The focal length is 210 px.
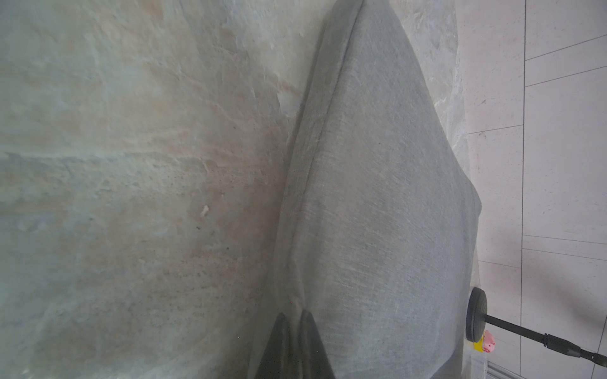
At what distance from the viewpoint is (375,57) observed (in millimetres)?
142

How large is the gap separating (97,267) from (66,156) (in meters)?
0.040

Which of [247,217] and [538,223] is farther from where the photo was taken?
[538,223]

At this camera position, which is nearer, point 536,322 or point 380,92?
point 380,92

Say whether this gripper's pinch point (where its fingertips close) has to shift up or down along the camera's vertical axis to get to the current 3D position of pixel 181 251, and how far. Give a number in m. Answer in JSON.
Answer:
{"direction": "up", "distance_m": 0.026}

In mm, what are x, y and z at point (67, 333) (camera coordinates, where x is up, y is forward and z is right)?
(-47, 76, -83)

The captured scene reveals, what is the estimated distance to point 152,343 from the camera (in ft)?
0.304

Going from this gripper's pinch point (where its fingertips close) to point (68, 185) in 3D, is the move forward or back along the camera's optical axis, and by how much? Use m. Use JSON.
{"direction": "back", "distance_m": 0.020}

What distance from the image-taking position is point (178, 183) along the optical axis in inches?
3.83

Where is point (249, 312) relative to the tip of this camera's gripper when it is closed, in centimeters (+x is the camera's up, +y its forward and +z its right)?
(-1.2, 2.6, -2.7)

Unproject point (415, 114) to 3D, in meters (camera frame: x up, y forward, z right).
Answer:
(0.061, 0.171, 0.096)

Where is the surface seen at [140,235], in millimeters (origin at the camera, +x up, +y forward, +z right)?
(-16, 89, -65)

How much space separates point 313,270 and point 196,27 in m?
0.127

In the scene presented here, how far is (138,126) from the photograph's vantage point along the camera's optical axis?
0.087 meters

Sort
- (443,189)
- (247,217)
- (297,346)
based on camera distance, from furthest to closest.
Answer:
(443,189) → (247,217) → (297,346)

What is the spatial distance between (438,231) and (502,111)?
0.329m

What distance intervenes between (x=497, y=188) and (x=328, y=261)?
507 millimetres

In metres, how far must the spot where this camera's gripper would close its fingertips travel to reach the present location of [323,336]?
0.039

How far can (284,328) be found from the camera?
81 mm

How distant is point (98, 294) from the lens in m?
0.081

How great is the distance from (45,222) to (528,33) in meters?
0.539

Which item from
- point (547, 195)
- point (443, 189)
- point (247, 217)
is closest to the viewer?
point (247, 217)

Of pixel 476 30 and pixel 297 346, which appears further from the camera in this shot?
pixel 476 30

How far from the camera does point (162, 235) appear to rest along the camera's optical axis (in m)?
0.094

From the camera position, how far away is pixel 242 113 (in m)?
0.116

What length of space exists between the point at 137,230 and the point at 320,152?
0.304ft

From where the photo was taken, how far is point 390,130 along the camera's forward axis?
0.145m
